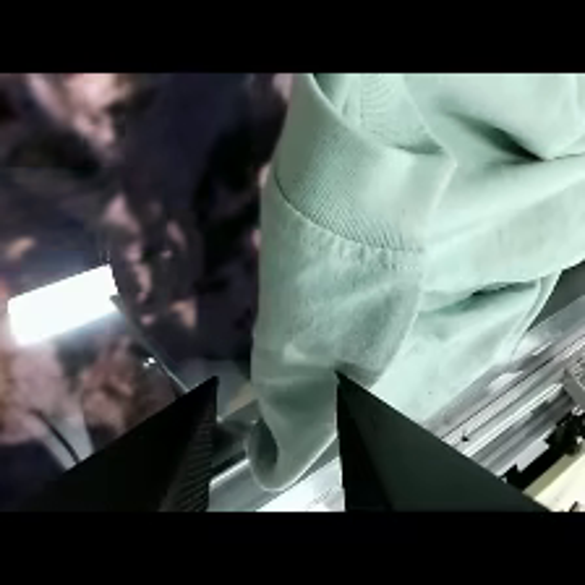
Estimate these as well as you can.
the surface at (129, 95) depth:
6 inches
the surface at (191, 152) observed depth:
7 inches
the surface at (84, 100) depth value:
6 inches
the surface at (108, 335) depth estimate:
8 inches
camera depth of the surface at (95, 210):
7 inches
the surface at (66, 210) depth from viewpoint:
6 inches
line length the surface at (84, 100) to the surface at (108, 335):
3 inches
